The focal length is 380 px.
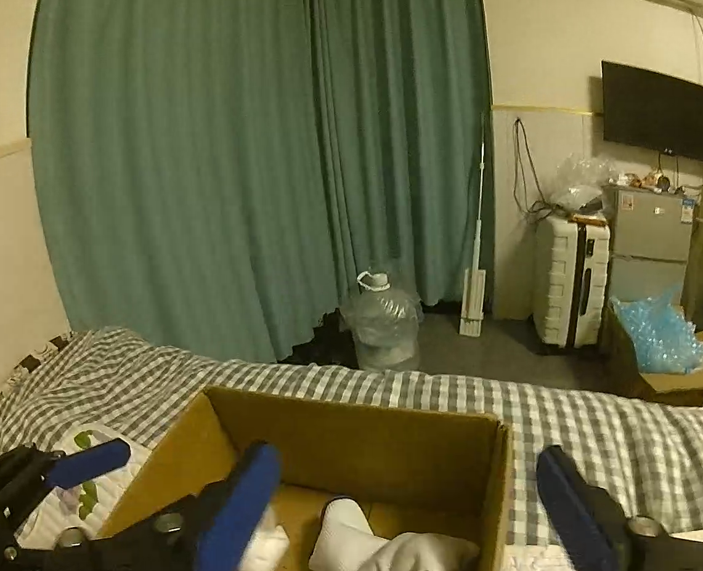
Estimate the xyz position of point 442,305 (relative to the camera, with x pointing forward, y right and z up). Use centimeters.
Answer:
(209.5, 51.0, -10.7)

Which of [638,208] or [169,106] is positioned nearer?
[169,106]

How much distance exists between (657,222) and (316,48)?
6.050 ft

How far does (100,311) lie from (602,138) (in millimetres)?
2070

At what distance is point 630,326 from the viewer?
107.5cm

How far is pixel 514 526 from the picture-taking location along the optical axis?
0.716ft

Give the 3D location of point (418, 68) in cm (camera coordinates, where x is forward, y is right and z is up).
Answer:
(168.9, 28.8, 111.9)

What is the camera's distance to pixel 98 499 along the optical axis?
269 millimetres

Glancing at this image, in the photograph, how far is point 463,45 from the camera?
63.25 inches

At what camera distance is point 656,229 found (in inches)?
46.47

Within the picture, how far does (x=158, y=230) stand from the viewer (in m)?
1.036

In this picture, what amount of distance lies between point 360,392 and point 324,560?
0.211m

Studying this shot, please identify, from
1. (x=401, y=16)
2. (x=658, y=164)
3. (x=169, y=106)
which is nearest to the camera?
(x=169, y=106)

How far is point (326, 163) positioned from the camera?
6.390 ft

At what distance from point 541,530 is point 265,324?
1.463 metres

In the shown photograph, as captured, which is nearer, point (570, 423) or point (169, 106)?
point (570, 423)

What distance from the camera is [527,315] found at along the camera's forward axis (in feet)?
6.115

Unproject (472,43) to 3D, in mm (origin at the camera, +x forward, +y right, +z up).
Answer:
(1582, 546, 1262)

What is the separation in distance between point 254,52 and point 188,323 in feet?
3.654

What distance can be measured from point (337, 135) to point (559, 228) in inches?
47.51

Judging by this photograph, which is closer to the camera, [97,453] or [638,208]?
[97,453]

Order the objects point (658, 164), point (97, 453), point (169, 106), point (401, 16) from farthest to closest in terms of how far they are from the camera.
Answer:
point (401, 16) > point (658, 164) > point (169, 106) > point (97, 453)

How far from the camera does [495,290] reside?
75.28 inches
